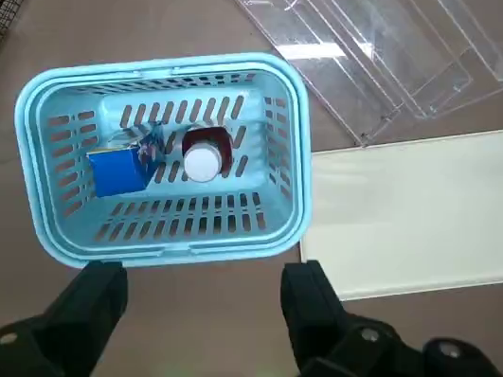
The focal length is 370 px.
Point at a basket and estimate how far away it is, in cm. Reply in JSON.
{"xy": [251, 212], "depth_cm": 50.5}
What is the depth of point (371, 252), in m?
0.62
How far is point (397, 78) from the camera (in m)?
0.56
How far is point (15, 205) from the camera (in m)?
0.60
